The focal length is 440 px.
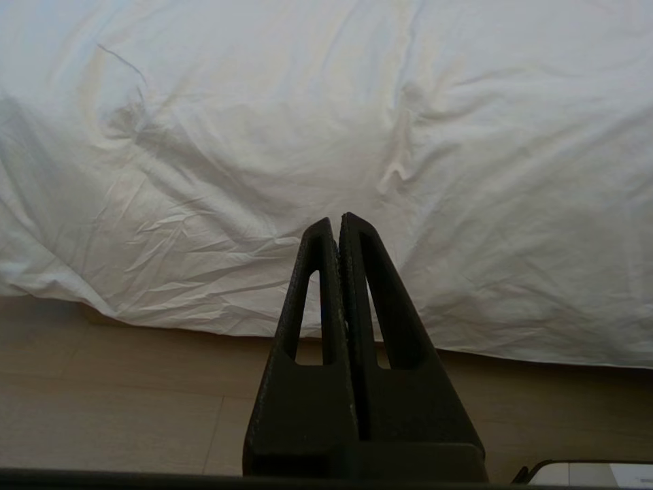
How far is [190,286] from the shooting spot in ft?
1.87

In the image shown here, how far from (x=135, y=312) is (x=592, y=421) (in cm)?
75.9

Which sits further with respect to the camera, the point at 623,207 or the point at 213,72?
the point at 213,72

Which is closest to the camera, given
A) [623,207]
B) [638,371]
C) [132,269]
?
[623,207]

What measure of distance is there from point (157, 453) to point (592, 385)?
77.1 cm

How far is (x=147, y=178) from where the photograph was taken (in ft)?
1.71

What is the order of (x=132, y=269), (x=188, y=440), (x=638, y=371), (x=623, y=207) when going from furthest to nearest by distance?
(x=638, y=371) > (x=188, y=440) > (x=132, y=269) > (x=623, y=207)

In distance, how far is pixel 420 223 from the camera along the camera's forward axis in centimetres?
48.7

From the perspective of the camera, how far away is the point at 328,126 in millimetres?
471

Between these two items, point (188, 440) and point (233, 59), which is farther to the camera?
point (188, 440)

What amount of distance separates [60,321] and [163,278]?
546 mm

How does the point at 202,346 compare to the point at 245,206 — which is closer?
the point at 245,206

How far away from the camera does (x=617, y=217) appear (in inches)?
17.90

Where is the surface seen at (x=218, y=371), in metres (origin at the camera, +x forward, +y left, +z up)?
(0.846, 0.208, -0.243)

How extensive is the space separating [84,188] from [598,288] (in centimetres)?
58.6

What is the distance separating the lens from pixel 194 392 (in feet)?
2.69

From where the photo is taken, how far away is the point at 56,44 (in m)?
0.53

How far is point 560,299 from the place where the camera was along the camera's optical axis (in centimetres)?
50.9

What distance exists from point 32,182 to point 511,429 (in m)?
0.81

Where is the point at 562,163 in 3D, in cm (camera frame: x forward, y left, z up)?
(44.3, -22.3, 7.7)

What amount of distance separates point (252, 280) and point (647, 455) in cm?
69.4

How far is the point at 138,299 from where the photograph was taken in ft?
1.91

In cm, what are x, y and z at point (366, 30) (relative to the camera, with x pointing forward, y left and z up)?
(50.6, -4.4, 23.8)
